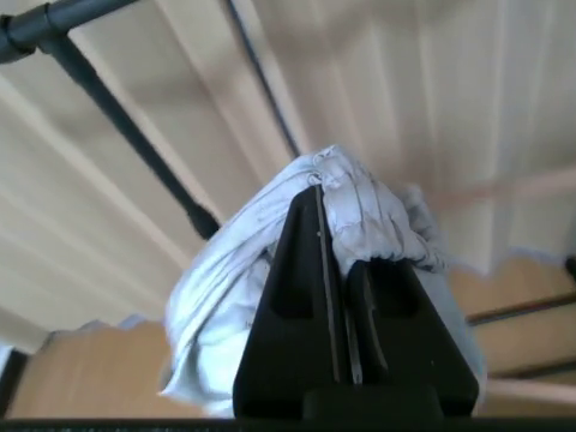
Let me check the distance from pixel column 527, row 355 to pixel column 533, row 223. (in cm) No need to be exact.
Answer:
35 cm
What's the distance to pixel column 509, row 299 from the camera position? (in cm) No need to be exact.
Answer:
110 cm
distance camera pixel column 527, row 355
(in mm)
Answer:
1007 mm
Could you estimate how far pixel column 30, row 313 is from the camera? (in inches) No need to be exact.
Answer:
56 in
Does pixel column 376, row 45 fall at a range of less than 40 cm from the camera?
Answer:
no
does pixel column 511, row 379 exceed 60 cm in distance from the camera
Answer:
yes
